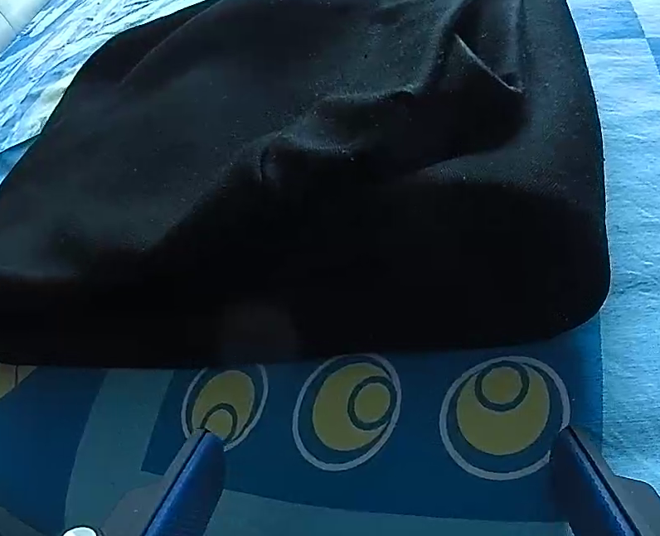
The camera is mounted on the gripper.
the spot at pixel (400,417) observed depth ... 13.6 cm
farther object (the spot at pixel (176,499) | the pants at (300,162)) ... The pants at (300,162)
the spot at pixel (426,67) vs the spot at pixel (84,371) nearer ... The spot at pixel (426,67)
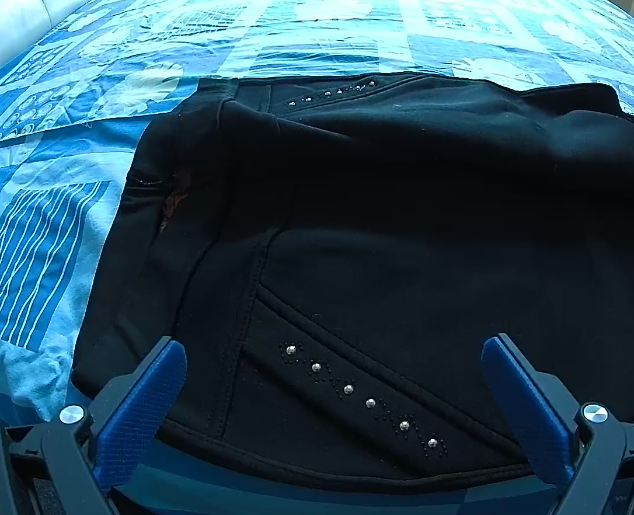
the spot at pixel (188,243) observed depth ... 21.1 cm
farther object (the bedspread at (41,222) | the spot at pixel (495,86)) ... The spot at pixel (495,86)
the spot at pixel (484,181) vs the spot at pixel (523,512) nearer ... The spot at pixel (523,512)
